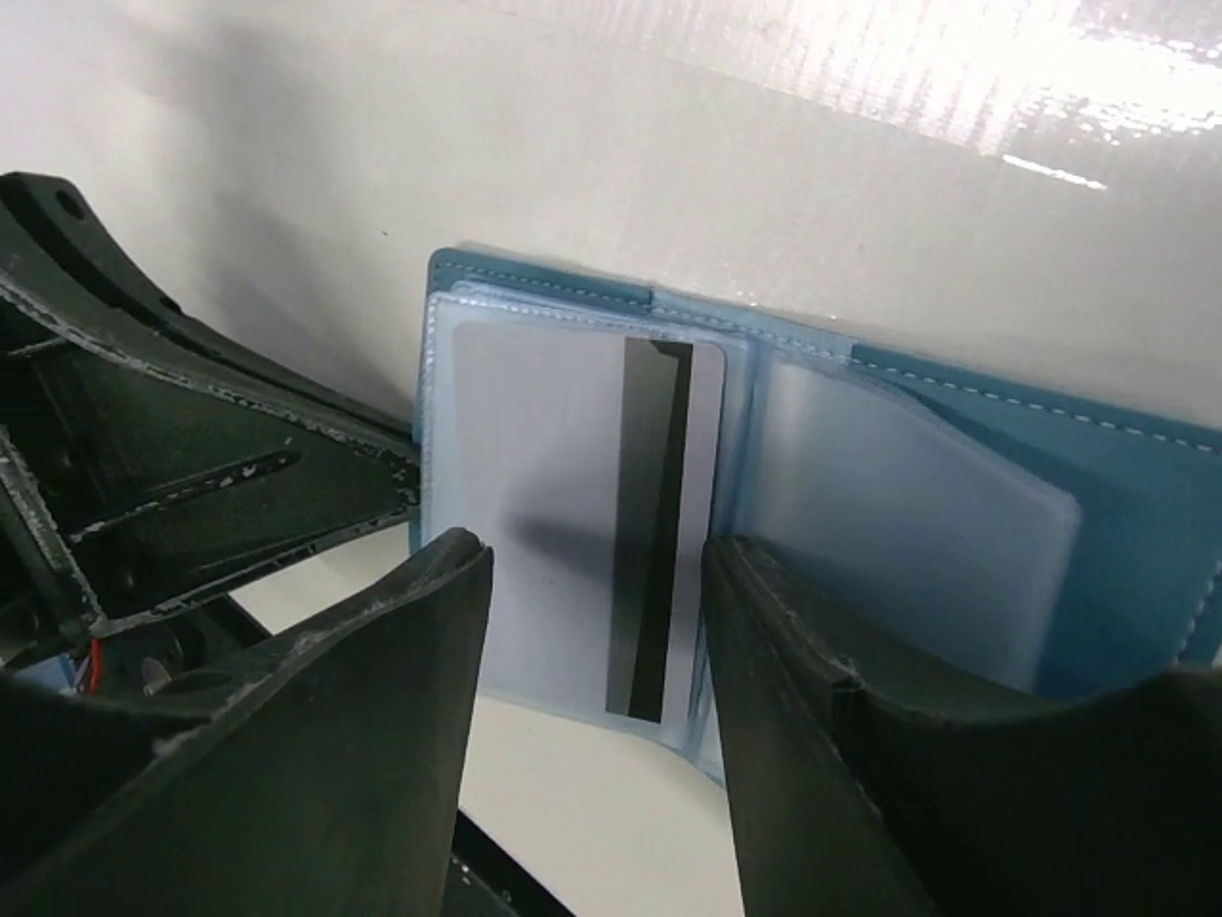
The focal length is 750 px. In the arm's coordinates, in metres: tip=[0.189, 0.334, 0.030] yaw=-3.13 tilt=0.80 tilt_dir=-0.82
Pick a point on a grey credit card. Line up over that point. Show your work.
Grey credit card: pixel (554, 499)
Where the gripper would land: (620, 541)
Offset right in the picture ~ -0.016 m
Offset up in the picture ~ 0.006 m
Picture right, in the arm's axes = (cos(yaw), sin(yaw)) = (cos(-3.13), sin(-3.13)) = (-1.000, -0.012)
Picture up, in the arm's axes = (-sin(yaw), cos(yaw)) = (0.012, -1.000)
Move = offset right * picture right + offset up * picture up = -0.016 * (-1.000, -0.012) + 0.006 * (0.012, -1.000) = (0.016, -0.006) m
Target = tip + move = (0.189, 0.334) + (0.016, -0.006) = (0.205, 0.328) m
Length of the move = sqrt(0.016**2 + (-0.006)**2) = 0.017 m
Lined up already (within 0.02 m)? 0.017 < 0.02, so yes
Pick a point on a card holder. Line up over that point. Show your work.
Card holder: pixel (1125, 514)
Where the gripper would land: (620, 541)
Offset right in the picture ~ 0.084 m
Offset up in the picture ~ 0.022 m
Picture right, in the arm's axes = (cos(yaw), sin(yaw)) = (cos(-3.13), sin(-3.13)) = (-1.000, -0.012)
Picture up, in the arm's axes = (-sin(yaw), cos(yaw)) = (0.012, -1.000)
Move = offset right * picture right + offset up * picture up = 0.084 * (-1.000, -0.012) + 0.022 * (0.012, -1.000) = (-0.084, -0.023) m
Target = tip + move = (0.189, 0.334) + (-0.084, -0.023) = (0.105, 0.311) m
Length of the move = sqrt((-0.084)**2 + (-0.023)**2) = 0.087 m
Lined up already (within 0.02 m)? 0.087 >= 0.02, so no
